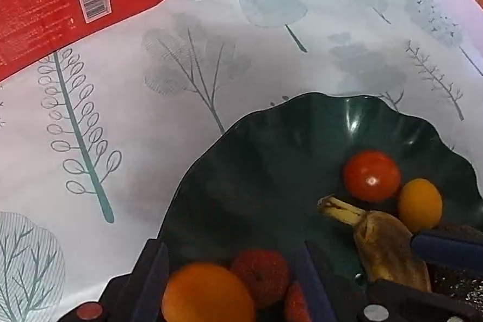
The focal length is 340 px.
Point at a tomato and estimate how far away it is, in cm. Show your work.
Position in the image: (370, 174)
Edges: (371, 150), (371, 202)
Span in the image = 202 - 150 = 52 px
True span ≈ 3.1 cm
Distance = focal length × true span / span in the image = 340 × 3.1 / 52 = 20.3 cm
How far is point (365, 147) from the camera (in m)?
0.210
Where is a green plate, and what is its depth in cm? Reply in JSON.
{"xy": [252, 191], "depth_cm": 19.3}
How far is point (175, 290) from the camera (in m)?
0.146
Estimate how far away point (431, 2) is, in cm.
31.1
